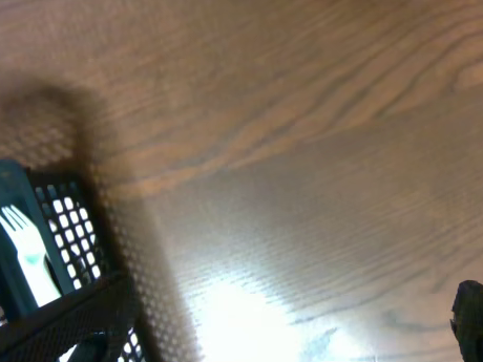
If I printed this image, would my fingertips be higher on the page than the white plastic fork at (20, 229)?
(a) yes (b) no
b
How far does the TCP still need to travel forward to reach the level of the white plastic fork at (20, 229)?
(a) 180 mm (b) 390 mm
a
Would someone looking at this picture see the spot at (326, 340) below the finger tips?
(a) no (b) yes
b
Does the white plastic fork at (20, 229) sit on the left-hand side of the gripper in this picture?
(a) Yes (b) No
a
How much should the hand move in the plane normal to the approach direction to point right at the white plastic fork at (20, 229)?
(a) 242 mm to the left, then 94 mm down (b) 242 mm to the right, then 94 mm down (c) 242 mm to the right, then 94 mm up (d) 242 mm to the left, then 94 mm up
a
